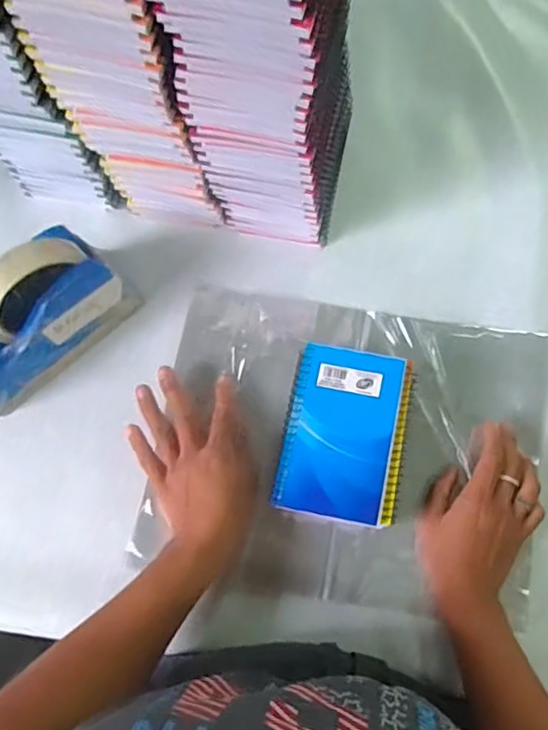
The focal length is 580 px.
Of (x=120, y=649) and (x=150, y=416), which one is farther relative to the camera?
(x=150, y=416)

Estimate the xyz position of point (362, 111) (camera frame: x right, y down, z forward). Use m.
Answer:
(0.089, -0.249, 0.569)

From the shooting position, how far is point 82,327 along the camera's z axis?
521mm

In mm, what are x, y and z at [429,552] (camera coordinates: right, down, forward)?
(121, 145, 432)

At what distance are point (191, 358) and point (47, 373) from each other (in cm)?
12.4

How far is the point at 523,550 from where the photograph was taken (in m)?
0.459

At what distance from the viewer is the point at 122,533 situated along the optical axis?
0.496 m

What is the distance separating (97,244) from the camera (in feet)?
1.956

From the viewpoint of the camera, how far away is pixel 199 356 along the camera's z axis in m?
0.530

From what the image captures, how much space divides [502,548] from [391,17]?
0.529 metres

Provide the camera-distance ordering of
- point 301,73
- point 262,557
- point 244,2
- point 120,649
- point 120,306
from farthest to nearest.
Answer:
point 120,306, point 262,557, point 120,649, point 301,73, point 244,2

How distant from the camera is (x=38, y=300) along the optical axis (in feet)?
1.594

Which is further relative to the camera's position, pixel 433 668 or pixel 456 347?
pixel 456 347

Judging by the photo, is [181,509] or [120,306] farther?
[120,306]

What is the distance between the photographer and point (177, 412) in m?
0.495

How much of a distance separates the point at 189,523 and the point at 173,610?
6.1 cm

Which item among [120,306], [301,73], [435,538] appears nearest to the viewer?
[301,73]

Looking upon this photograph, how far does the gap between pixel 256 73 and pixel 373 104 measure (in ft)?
0.811

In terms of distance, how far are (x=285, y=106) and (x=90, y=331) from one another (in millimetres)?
265

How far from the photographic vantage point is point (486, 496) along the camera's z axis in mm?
425

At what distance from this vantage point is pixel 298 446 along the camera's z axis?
0.445m

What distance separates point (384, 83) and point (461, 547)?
0.448 m

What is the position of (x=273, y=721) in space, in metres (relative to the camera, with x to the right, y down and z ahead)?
(0.000, 0.171, 0.274)
